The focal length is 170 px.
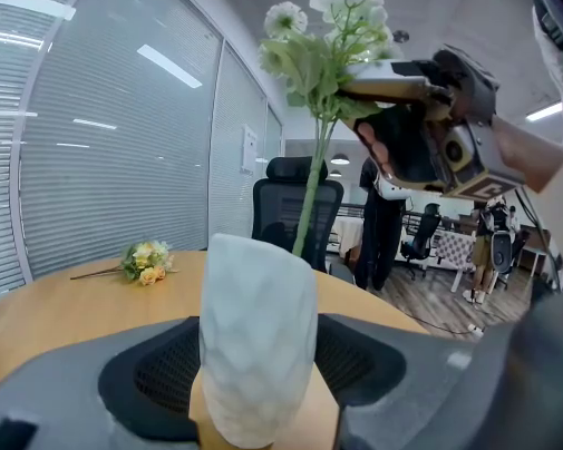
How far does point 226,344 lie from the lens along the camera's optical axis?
6.1cm

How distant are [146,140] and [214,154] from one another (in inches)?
22.56

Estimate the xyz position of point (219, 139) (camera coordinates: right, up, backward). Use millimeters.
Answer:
(-470, 677, -1186)

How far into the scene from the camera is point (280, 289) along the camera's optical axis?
66 mm

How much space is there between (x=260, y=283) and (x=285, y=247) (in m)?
0.840

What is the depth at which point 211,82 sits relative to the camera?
967 millimetres

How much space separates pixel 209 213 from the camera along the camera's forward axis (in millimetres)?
1173

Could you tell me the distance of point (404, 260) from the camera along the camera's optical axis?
2938 mm

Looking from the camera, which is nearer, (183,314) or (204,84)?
(183,314)

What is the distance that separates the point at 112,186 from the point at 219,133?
908 mm

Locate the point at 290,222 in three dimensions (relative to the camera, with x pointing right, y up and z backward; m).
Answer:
(0.049, 0.016, -0.916)

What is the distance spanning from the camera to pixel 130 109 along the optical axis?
49.4cm

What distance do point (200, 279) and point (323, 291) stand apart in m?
0.331

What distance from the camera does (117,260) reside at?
1.344ft

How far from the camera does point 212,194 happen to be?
3.899ft

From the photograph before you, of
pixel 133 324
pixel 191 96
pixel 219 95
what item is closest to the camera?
pixel 133 324

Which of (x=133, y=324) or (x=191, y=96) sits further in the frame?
(x=191, y=96)
